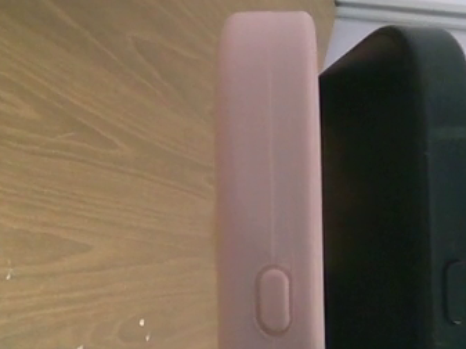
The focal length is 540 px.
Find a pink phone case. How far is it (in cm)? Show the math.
Position in the image: (268, 201)
Edge pixels: (218, 275), (322, 274)
Span in the image = √((322 - 218)² + (275 - 274)²) = 104 px
Physical span ≈ 1.2 cm
Depth = focal length × physical span / span in the image = 540 × 1.2 / 104 = 6.2 cm
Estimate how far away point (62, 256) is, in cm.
34.1
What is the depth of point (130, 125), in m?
0.378
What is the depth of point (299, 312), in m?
0.060
